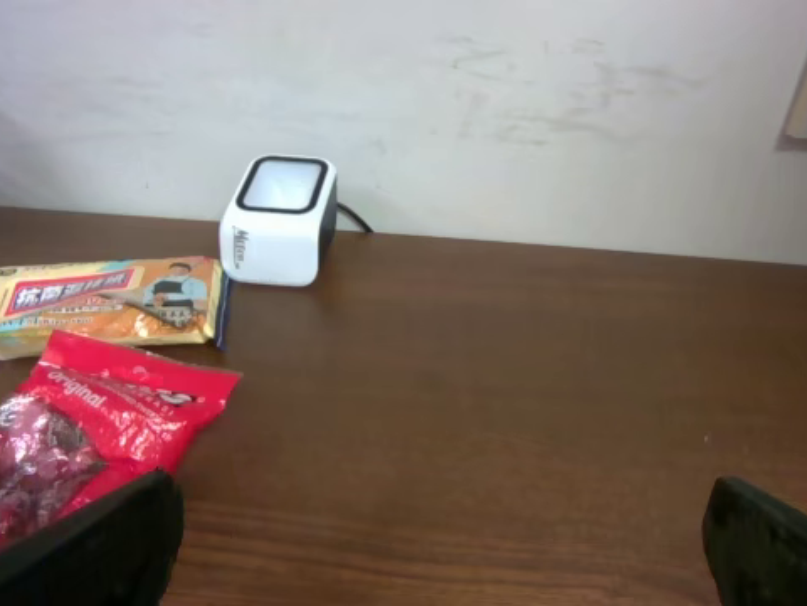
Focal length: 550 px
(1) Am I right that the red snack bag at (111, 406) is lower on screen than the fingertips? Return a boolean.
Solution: False.
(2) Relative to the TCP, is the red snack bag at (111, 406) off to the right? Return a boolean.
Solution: False
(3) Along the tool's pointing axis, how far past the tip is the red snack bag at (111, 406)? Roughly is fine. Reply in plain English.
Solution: Along where the gripper points, the separation between its tips and the red snack bag at (111, 406) is 16 cm.
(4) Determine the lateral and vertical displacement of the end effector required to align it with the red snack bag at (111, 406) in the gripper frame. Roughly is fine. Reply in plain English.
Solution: The in-plane displacement from the gripper axis to the red snack bag at (111, 406) amounts to 17 cm left and 10 cm down.
